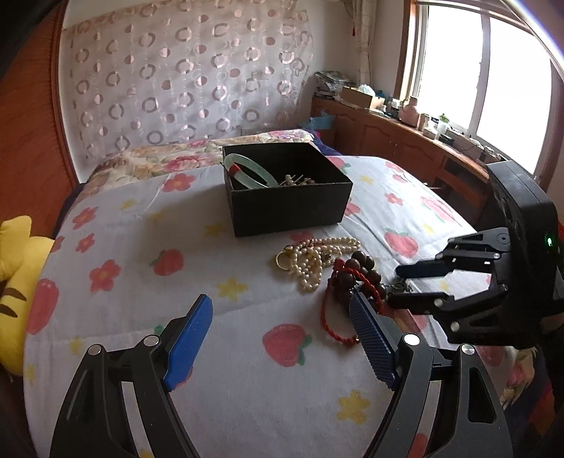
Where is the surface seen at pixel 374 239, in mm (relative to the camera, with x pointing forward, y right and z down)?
(240, 109, 0)

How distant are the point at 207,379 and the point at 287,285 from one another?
0.341ft

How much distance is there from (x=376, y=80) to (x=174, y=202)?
2.263 m

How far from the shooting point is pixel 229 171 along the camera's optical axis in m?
0.206

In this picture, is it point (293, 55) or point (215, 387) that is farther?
point (293, 55)

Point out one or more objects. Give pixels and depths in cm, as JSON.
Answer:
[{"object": "bed", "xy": [141, 247], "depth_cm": 20.3}]

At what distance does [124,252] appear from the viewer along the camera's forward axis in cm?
19.4

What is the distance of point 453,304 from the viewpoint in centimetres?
12.1

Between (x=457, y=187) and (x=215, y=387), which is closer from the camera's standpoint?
(x=215, y=387)

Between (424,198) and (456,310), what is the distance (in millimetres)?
301

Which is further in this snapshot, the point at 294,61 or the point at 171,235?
the point at 294,61

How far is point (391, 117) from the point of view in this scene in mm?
1386

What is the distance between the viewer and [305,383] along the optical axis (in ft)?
0.412

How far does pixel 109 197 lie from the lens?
10.68 inches

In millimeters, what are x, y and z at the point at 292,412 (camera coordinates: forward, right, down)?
(110, 7, 114)

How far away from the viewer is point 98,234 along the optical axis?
0.686ft

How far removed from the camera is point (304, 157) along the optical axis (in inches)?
11.97

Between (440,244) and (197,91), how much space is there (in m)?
2.042
